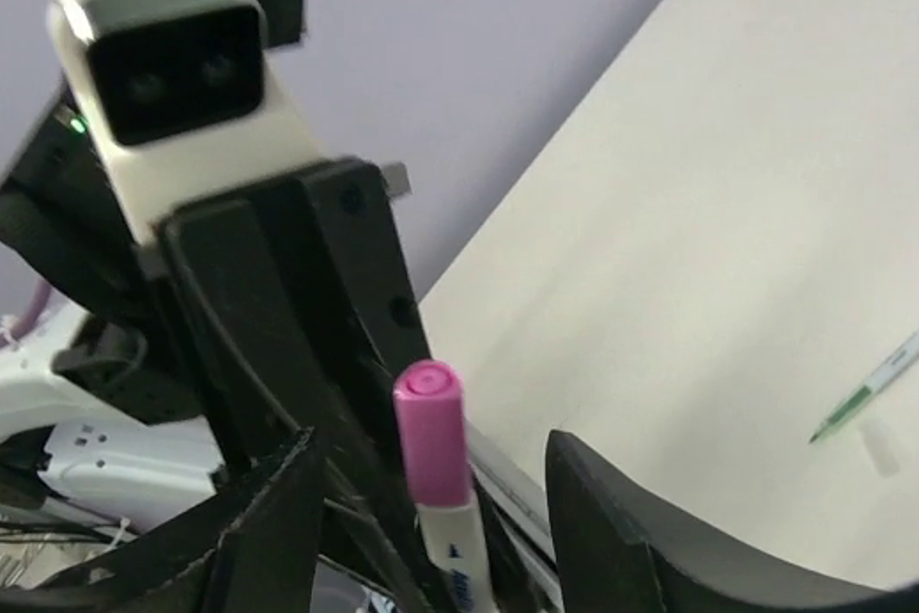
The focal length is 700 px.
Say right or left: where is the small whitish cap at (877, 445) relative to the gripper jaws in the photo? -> right
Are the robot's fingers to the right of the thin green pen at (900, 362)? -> no
